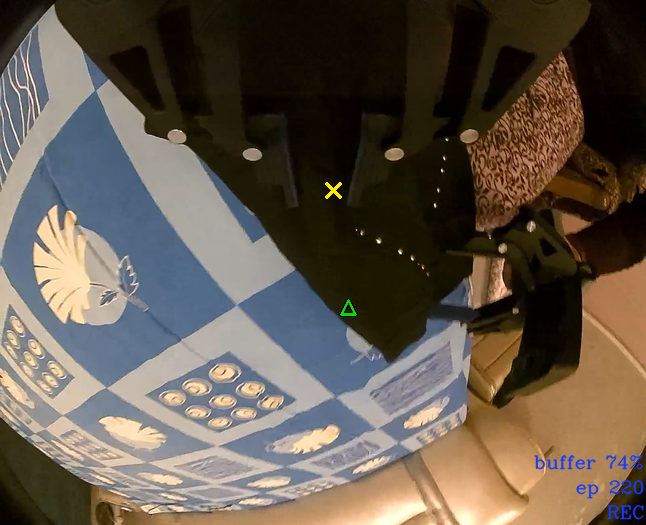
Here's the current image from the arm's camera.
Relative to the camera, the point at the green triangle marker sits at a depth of 21.2 centimetres.
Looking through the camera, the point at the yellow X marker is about 16.7 centimetres away.
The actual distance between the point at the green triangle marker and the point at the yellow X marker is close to 10.0 centimetres.
